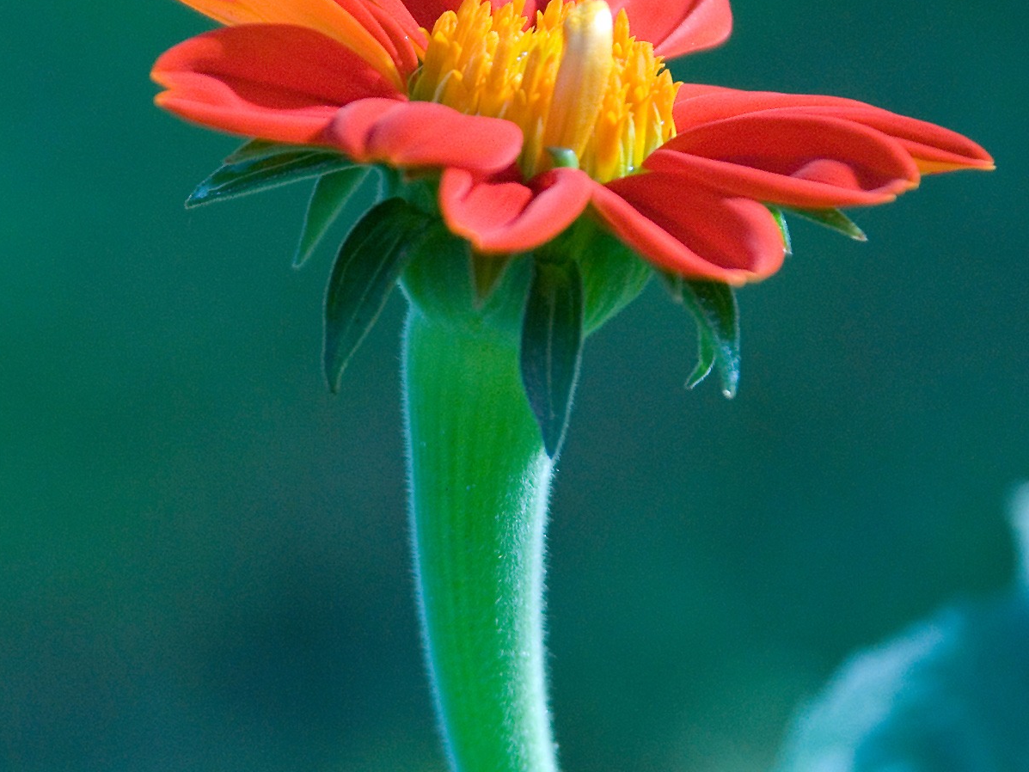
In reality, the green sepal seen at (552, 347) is 0.4 centimetres wide.
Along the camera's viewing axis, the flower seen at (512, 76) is 15.5 centimetres out.
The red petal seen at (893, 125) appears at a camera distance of 15.7 centimetres.
